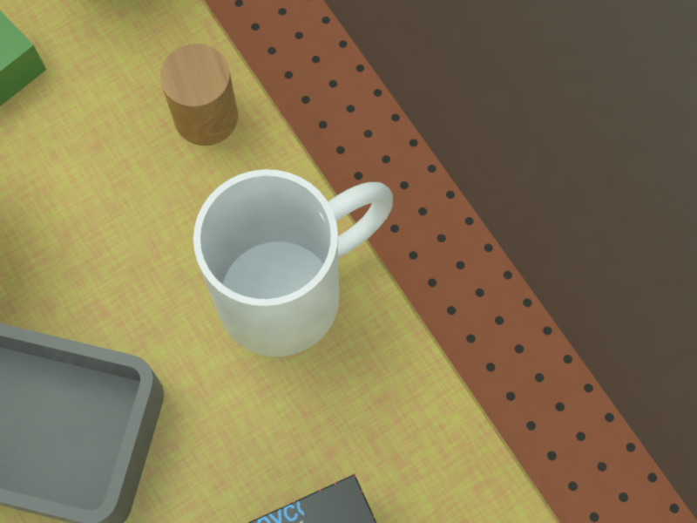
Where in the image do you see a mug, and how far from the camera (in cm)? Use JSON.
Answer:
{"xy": [280, 255], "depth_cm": 62.6}

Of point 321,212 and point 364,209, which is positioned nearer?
point 321,212

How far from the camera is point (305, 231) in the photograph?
599mm

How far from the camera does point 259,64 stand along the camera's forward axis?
142.2 centimetres

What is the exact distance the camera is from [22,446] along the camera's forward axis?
23.43 inches

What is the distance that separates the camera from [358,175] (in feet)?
4.517

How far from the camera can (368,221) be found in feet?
1.957

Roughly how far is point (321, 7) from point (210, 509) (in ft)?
3.158

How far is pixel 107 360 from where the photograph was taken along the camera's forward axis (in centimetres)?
57.4

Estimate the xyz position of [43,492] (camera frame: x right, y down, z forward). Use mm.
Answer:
(-152, 116, 588)

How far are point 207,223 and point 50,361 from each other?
13.0cm

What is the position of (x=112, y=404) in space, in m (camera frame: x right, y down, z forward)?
(-0.121, 0.073, 0.602)

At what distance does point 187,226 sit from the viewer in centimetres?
63.5

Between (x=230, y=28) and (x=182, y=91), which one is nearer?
(x=182, y=91)

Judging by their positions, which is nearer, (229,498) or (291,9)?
(229,498)

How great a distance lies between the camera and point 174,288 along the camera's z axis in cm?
62.4

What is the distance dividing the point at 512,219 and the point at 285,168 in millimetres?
647

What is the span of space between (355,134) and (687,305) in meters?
0.533
